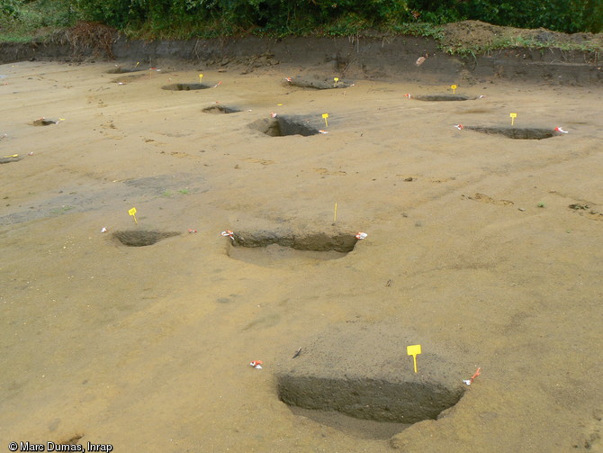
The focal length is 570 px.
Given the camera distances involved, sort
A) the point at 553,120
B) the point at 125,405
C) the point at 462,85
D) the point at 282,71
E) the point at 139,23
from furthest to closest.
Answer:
1. the point at 139,23
2. the point at 282,71
3. the point at 462,85
4. the point at 553,120
5. the point at 125,405

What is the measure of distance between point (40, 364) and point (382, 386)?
6.03ft

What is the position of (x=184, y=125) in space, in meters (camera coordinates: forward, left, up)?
(8.17, 1.67, 1.44)

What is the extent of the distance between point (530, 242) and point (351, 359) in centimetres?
183

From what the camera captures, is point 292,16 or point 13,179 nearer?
point 13,179

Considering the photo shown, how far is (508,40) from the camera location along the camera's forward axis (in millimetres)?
10273

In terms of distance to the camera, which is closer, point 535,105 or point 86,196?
point 86,196

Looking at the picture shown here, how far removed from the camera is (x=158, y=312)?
11.6 ft

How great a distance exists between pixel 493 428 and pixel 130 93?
34.0 feet

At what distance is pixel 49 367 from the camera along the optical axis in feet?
10.1

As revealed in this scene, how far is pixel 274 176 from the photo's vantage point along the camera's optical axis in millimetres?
5789

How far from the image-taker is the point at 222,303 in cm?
358

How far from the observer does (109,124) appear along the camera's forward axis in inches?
335

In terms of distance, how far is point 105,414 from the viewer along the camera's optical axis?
2.69m

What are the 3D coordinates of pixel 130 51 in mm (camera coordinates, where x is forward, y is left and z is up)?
(15570, 4658, 4744)

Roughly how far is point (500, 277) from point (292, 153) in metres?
3.43

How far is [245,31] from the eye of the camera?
13445 mm

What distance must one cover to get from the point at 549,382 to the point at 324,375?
1.05 meters

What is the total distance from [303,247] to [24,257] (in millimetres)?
2162

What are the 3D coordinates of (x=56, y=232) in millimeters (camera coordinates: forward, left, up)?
(4867, 2083, -54)

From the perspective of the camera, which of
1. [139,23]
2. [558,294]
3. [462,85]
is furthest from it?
[139,23]

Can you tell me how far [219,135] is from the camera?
7496 mm

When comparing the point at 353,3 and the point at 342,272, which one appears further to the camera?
the point at 353,3
